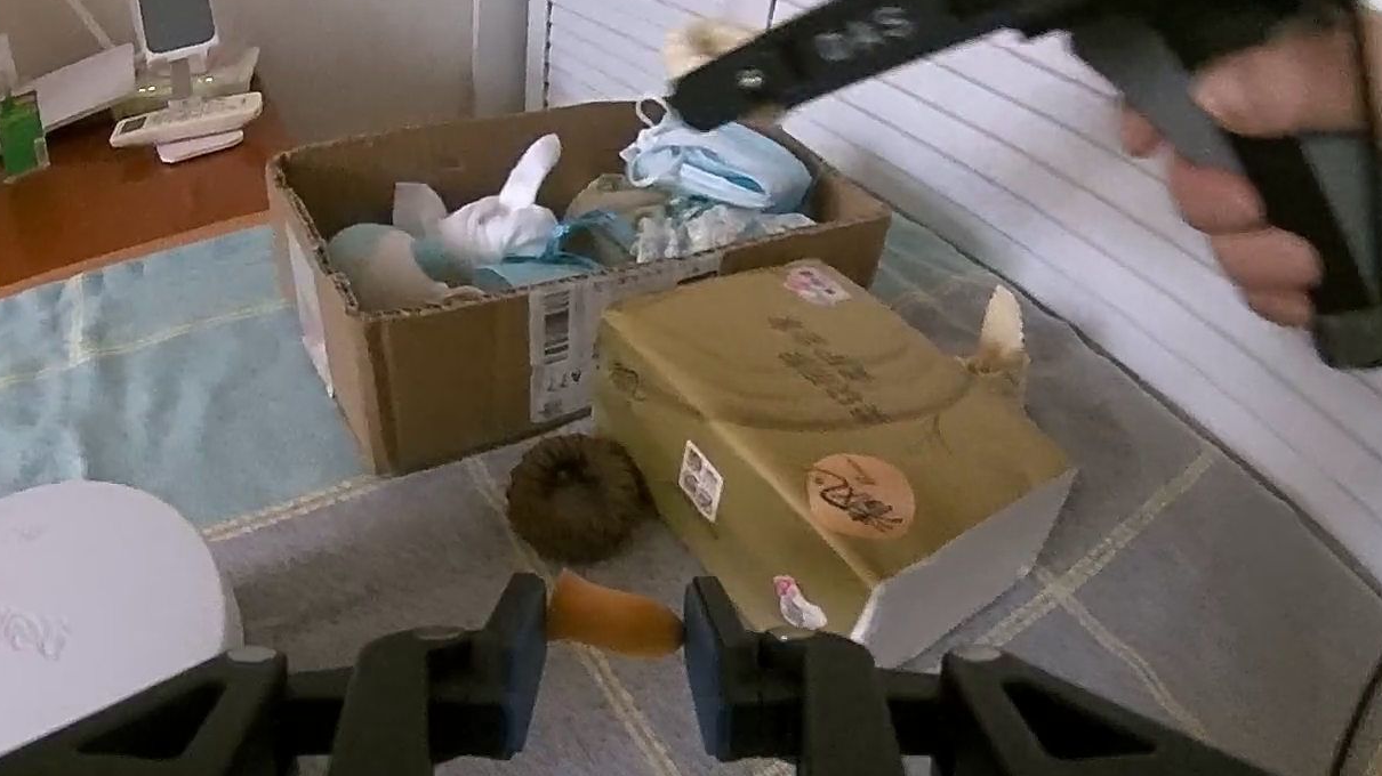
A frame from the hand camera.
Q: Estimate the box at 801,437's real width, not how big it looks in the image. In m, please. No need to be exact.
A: 0.10 m.
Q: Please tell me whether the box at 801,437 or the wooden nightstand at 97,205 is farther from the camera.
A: The wooden nightstand.
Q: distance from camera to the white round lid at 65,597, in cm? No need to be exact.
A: 16 cm.
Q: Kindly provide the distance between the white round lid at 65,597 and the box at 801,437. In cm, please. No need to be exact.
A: 19 cm.
